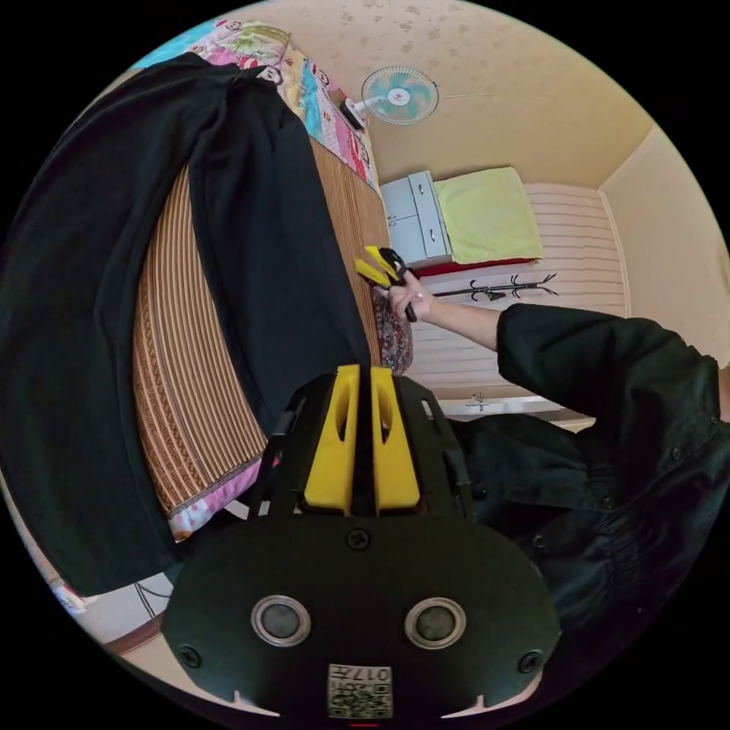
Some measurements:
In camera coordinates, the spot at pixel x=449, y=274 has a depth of 2.196 metres.
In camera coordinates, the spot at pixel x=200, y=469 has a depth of 0.237 metres.
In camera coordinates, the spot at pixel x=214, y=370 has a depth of 0.282 metres.
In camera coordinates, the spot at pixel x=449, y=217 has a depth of 1.847 metres.
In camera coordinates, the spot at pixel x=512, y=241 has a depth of 1.686 metres.
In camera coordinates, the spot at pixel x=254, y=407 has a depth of 0.334 metres.
